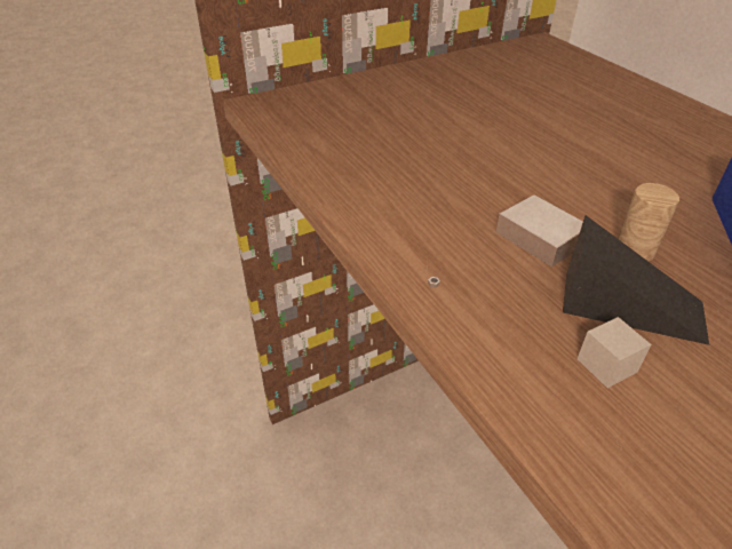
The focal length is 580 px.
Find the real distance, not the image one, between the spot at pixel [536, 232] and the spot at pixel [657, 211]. 10.6 cm
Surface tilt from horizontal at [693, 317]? 30°
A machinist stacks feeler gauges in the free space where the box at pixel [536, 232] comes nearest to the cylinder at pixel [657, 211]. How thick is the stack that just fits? 2.9 cm
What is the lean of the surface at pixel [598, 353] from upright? 0°
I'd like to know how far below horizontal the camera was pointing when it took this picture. 41°
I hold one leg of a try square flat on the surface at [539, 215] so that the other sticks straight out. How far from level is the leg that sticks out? 90°
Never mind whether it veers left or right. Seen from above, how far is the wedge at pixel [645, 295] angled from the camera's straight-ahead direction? 72°
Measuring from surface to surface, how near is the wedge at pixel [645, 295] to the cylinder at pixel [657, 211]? 3.9 cm
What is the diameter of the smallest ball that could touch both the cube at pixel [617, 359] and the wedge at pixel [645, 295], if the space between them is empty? 2.7 cm
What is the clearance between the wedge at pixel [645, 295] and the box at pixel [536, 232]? 1.5 cm
